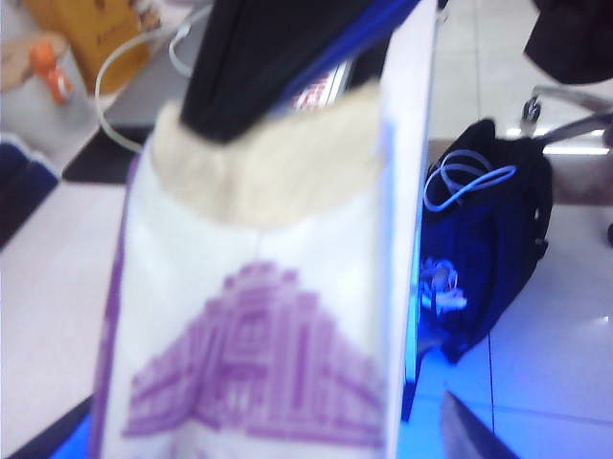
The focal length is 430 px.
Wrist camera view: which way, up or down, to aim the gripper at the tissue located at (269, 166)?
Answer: up
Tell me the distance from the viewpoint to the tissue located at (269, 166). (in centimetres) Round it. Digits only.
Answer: 7
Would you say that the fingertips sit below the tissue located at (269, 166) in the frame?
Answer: yes
